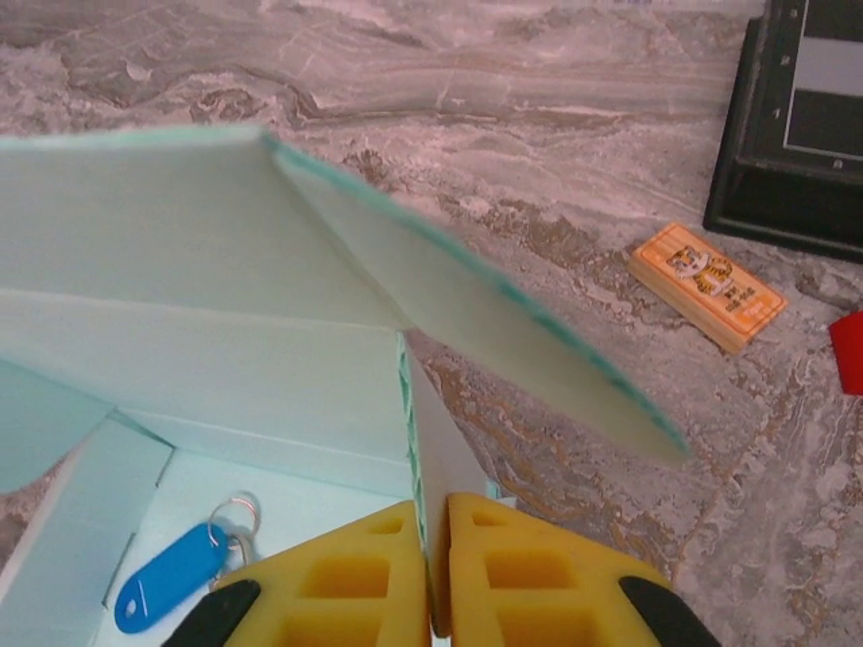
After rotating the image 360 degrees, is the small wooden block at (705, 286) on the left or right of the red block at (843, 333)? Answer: left
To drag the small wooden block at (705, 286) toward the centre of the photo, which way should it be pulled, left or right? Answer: left
